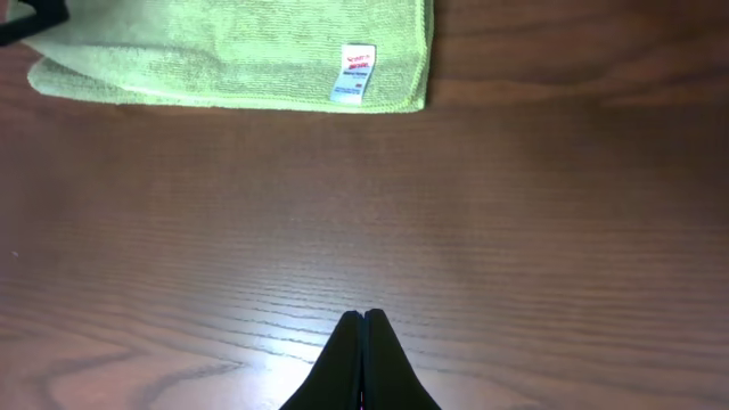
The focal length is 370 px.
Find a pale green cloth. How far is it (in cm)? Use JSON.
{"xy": [198, 52], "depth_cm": 25.7}
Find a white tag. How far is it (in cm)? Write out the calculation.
Position in the image: (358, 55)
Opposite edges: (347, 103), (360, 44)
Apparent size = sqrt((360 - 347)**2 + (103 - 44)**2) = 60 px
Physical size ~ 3.9 cm
Distance from the camera = focal length * physical size / apparent size = 370 * 3.9 / 60 = 24.1 cm
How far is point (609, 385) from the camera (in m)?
0.210
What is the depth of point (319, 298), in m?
0.244
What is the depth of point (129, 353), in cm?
27.8
